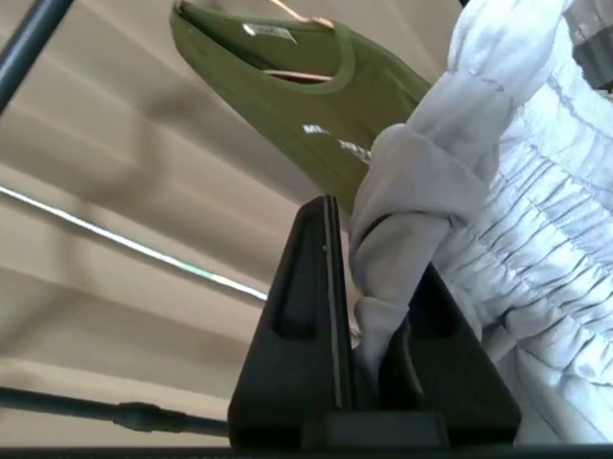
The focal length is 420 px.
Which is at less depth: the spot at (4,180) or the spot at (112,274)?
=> The spot at (4,180).
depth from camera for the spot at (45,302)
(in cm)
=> 66.1 centimetres.
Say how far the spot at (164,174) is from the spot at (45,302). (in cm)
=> 27.2 centimetres.
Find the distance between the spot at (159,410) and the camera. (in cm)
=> 55.4 centimetres.
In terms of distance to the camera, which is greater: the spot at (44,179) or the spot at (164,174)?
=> The spot at (164,174).
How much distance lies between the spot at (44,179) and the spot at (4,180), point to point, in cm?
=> 4.6 centimetres.
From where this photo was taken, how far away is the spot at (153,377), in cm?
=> 81.2 centimetres.
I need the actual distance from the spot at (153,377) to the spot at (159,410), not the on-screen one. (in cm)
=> 28.1 centimetres.
